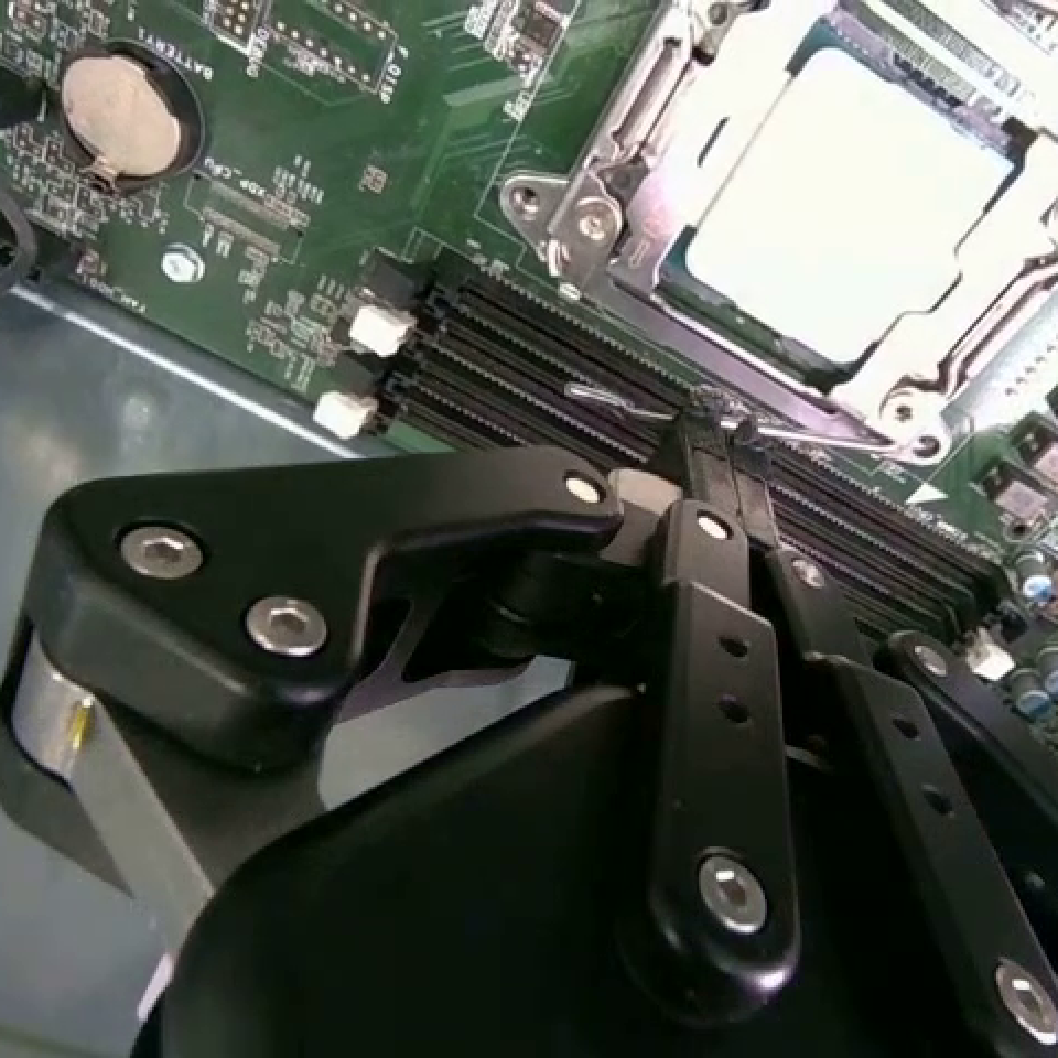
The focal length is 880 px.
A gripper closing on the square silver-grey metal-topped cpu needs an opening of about 4.3 cm.
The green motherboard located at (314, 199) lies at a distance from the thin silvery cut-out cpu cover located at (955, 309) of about 11.9 cm.
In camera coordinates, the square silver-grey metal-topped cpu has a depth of 14.6 cm.
